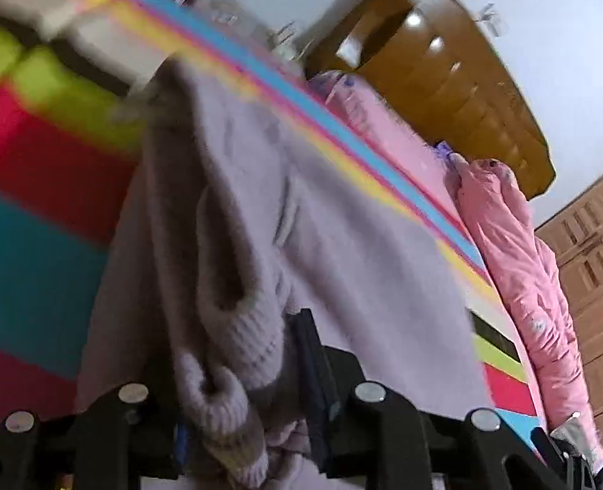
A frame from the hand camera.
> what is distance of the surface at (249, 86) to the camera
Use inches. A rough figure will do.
I'd estimate 15 inches.
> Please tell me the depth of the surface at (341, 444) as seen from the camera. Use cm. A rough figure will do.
Its depth is about 7 centimeters.
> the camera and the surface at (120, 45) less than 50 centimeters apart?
Yep
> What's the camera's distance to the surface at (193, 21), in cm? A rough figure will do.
Somewhere near 40 centimeters.
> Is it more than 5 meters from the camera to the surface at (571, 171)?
Nope
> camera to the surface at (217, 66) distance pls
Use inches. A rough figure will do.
It's roughly 14 inches from the lens.
